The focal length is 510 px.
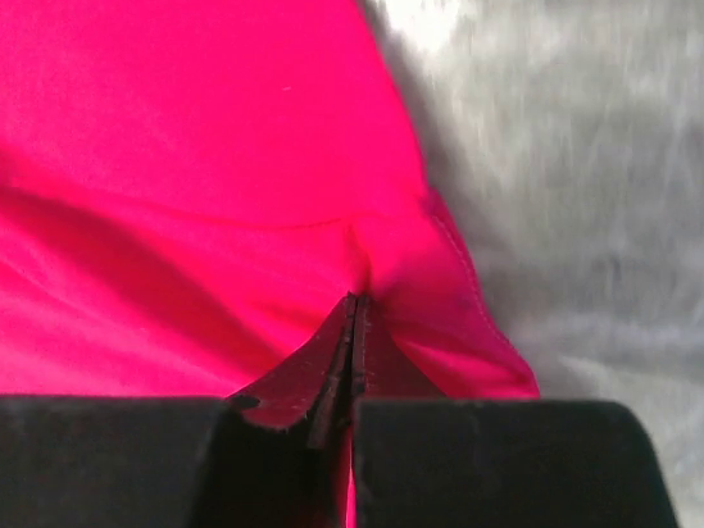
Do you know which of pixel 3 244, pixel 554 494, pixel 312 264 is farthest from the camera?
pixel 3 244

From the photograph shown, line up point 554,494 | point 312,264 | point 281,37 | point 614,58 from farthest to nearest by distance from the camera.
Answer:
point 312,264 > point 281,37 > point 614,58 > point 554,494

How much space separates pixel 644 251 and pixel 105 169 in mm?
153

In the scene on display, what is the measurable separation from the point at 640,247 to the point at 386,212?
63mm

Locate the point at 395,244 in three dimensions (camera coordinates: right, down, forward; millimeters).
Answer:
(12, -5, 133)

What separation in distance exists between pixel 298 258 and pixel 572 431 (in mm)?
118

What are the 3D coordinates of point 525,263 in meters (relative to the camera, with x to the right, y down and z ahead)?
(0.045, 0.000, 0.130)

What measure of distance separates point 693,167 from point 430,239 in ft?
0.20

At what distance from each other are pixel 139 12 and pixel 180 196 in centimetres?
5.0

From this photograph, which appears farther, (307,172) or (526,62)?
(307,172)

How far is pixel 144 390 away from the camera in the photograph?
199 millimetres

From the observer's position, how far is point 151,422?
34 mm

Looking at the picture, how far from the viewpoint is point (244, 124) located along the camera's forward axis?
0.14 metres

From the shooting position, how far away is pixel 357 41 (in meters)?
0.12

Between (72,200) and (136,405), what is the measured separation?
0.16 meters

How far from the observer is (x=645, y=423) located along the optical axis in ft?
0.46

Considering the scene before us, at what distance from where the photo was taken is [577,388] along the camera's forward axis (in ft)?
0.47

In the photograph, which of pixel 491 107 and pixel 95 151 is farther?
pixel 95 151

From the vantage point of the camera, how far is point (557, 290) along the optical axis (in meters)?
0.13

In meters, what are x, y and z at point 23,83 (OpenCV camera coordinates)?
(-0.097, -0.053, 0.151)

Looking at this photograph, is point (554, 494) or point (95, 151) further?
point (95, 151)

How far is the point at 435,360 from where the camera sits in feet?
0.48

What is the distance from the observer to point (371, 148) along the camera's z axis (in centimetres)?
12.6
